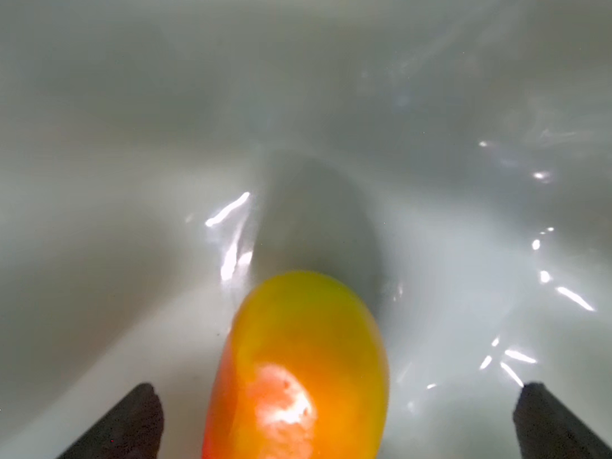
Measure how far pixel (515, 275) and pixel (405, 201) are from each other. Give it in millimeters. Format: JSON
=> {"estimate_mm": 48}
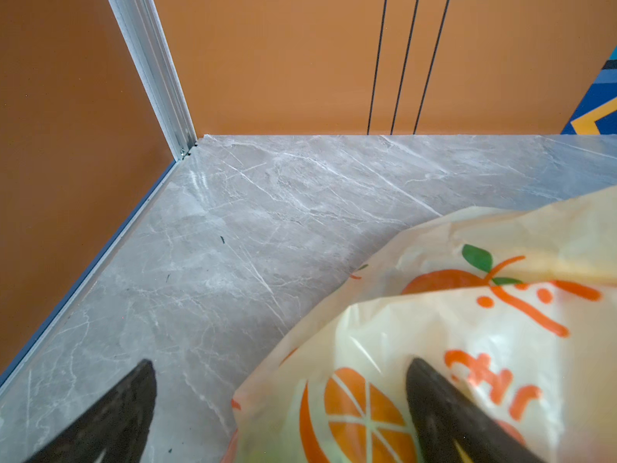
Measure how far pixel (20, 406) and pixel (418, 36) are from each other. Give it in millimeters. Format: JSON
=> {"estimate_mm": 547}
